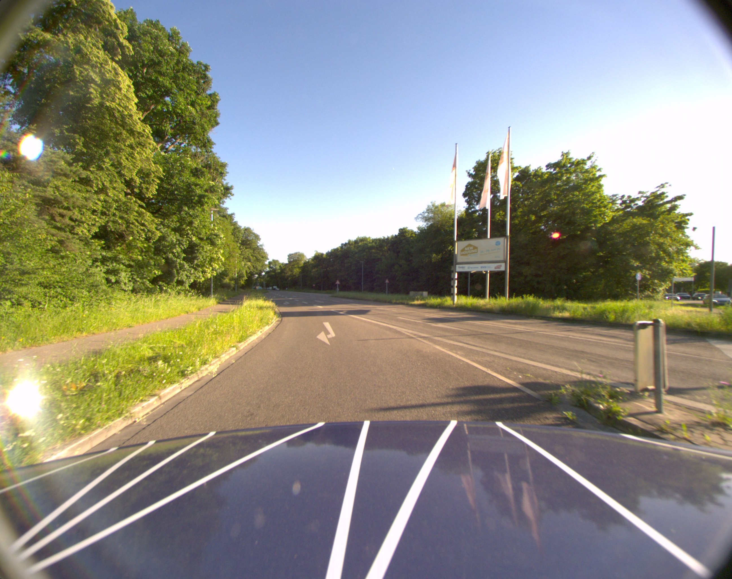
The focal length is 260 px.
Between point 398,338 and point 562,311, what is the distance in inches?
378

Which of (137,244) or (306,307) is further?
(306,307)

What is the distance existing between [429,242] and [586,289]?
22787 millimetres

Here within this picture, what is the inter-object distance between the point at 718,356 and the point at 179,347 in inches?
510

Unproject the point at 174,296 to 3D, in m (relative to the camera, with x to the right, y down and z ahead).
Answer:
(-12.81, 0.28, 17.12)

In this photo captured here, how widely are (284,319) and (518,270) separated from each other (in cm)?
2806

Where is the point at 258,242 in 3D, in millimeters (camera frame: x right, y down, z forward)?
(-32197, -14546, 76066)

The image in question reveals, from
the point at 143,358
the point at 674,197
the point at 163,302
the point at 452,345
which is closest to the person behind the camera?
the point at 143,358

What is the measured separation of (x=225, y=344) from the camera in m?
6.37

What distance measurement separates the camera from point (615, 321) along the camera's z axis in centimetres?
973

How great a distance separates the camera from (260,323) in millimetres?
10201

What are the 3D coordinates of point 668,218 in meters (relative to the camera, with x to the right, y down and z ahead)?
(29.60, -7.27, 25.29)

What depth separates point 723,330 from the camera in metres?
7.43

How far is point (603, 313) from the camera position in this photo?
33.7ft

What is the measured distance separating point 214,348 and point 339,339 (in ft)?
12.1

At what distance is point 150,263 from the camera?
14596mm

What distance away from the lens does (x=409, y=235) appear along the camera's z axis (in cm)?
6476

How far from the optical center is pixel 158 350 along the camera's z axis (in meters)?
5.98

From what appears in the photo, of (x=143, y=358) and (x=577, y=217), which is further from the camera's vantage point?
(x=577, y=217)

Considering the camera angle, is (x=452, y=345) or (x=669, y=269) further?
(x=669, y=269)

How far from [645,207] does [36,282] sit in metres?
47.5

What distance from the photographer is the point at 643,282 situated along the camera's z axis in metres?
26.3

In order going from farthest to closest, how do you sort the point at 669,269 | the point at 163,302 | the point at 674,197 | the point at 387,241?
the point at 387,241, the point at 674,197, the point at 669,269, the point at 163,302
